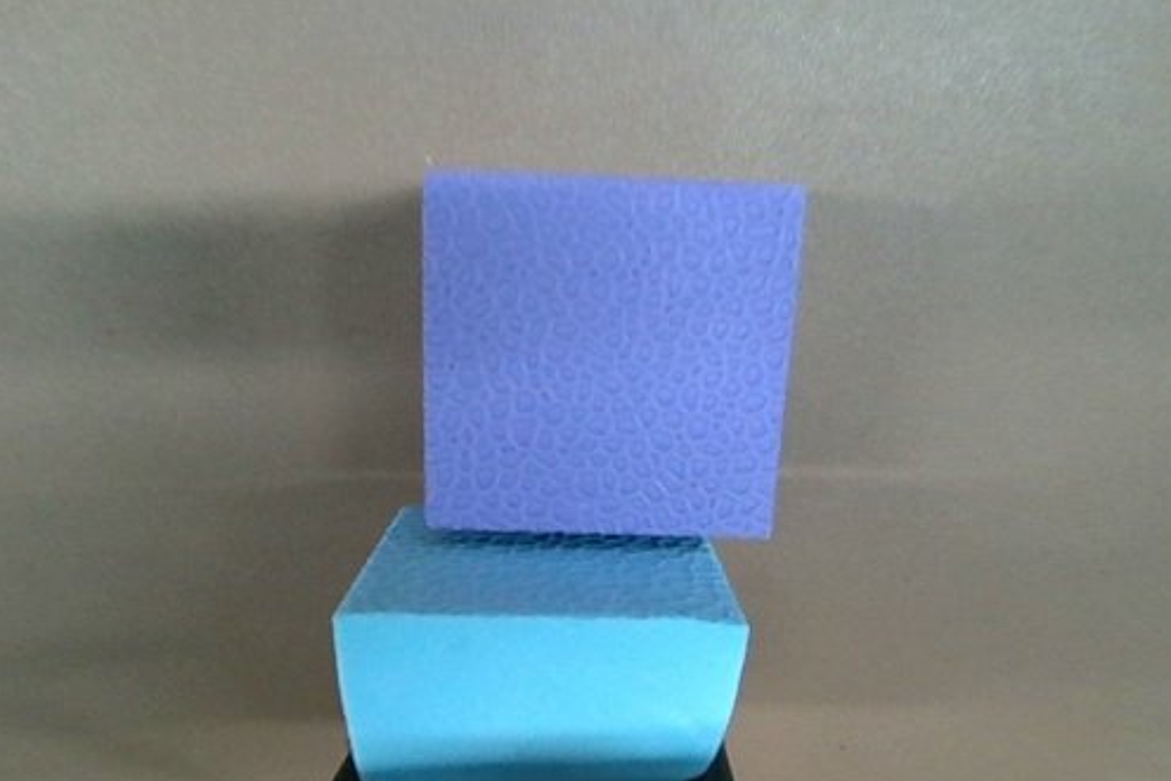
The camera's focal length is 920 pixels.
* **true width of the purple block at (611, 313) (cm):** 5.5
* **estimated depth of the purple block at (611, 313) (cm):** 13.9
